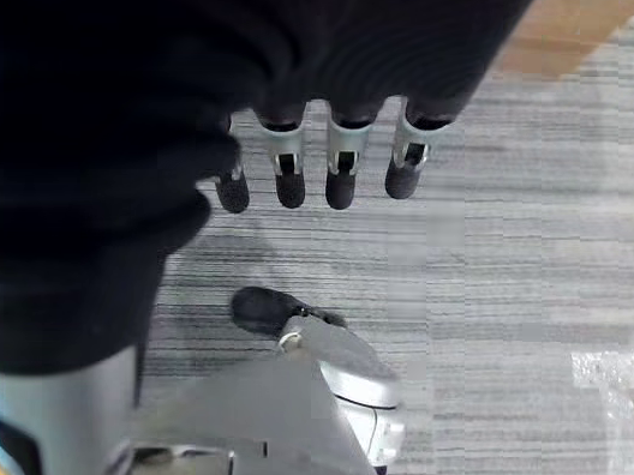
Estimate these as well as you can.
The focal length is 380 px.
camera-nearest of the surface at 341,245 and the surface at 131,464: the surface at 131,464
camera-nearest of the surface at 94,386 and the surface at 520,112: the surface at 94,386
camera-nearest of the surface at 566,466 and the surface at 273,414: the surface at 273,414
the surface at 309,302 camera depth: 575 millimeters
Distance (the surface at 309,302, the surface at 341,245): 103 millimeters
